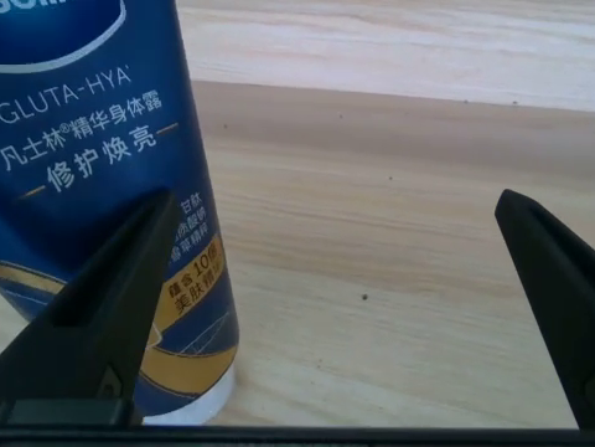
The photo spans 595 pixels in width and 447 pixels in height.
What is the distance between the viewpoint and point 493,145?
12.72 inches

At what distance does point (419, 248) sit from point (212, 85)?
337 millimetres

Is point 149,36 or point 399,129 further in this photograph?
point 399,129

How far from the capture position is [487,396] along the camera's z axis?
165 millimetres

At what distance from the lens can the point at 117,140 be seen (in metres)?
0.10

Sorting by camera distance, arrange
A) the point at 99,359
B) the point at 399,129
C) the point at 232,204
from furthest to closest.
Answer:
the point at 399,129 > the point at 232,204 > the point at 99,359

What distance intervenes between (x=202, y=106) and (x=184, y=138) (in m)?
0.33

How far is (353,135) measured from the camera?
348 mm

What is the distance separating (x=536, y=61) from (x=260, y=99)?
0.27m

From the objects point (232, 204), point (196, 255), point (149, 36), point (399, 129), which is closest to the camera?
point (149, 36)

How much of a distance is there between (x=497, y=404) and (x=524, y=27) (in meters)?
0.34

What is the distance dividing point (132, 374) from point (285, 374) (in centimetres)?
10.4

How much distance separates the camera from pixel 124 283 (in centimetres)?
8.5

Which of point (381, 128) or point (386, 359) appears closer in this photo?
point (386, 359)

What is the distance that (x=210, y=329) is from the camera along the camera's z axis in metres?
0.14

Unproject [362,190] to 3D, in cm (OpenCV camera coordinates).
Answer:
(4.5, -2.3, 28.3)

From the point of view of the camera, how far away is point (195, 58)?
480mm

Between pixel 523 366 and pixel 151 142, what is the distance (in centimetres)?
17.4

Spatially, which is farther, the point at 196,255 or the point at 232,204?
the point at 232,204

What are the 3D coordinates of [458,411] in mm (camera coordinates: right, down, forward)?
(65, 76, 161)

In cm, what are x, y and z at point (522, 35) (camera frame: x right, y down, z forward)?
(20.2, -16.9, 35.7)

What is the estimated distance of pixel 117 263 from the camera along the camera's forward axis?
0.299 feet

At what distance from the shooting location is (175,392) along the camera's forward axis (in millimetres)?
145
